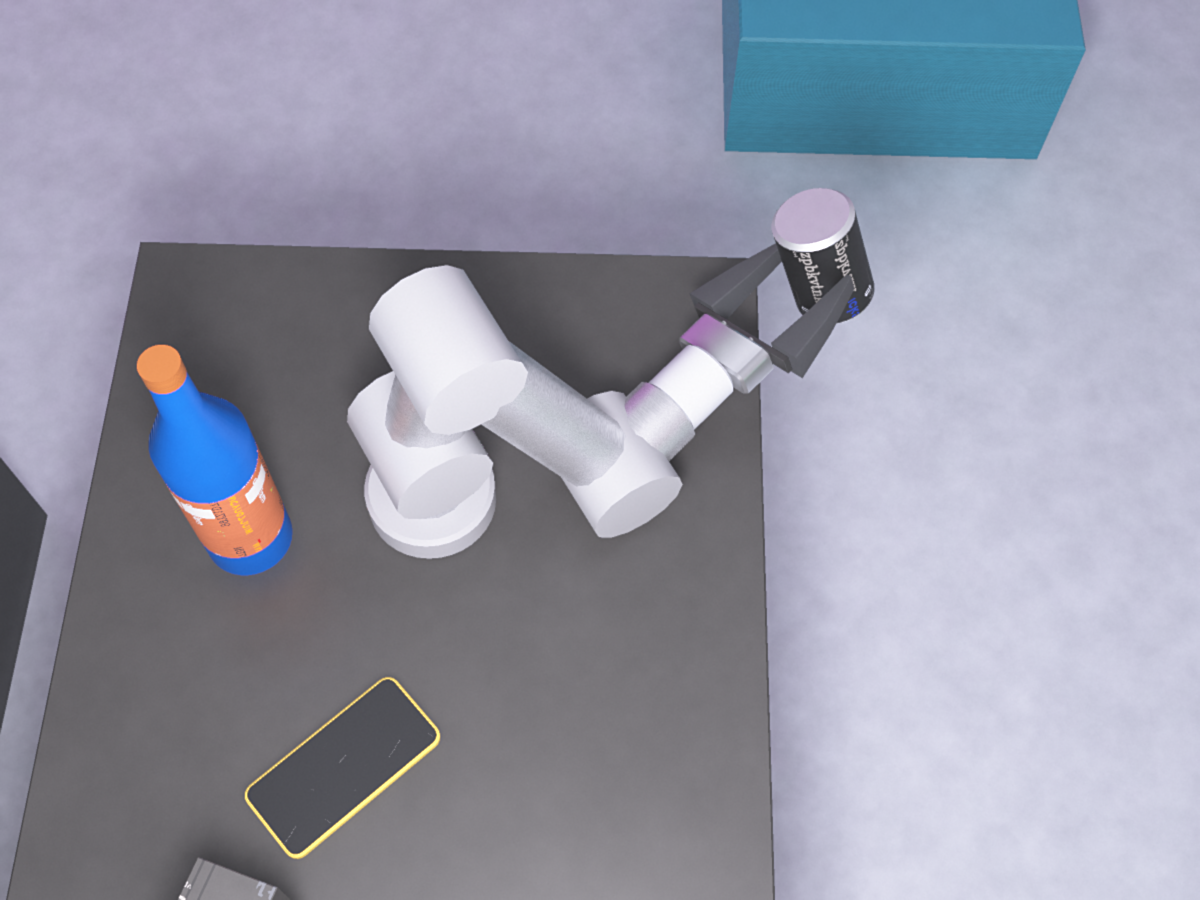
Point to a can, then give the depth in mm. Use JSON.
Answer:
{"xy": [822, 249], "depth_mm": 1238}

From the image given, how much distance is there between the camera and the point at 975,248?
2.258 meters

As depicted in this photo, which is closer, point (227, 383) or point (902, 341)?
point (227, 383)

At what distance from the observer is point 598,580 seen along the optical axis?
1250 mm

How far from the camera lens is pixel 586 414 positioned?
3.823 ft

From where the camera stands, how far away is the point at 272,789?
115.7 cm

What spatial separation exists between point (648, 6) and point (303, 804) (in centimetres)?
172.1

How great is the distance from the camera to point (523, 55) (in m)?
2.426

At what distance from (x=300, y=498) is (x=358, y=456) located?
6.4cm

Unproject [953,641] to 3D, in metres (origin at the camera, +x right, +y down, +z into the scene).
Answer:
(0.484, 0.262, 1.965)

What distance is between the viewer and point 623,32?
8.042 feet

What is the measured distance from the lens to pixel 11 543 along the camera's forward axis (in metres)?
1.914

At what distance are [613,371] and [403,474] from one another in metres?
0.287

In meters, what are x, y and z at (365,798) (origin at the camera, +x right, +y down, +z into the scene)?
(-0.189, 0.280, 1.155)

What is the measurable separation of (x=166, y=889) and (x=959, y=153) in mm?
1720

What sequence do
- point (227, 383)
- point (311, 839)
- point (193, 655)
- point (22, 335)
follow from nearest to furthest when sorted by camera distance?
point (311, 839) < point (193, 655) < point (227, 383) < point (22, 335)

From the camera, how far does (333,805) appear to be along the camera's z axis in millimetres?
1152

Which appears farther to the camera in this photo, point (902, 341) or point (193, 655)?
point (902, 341)
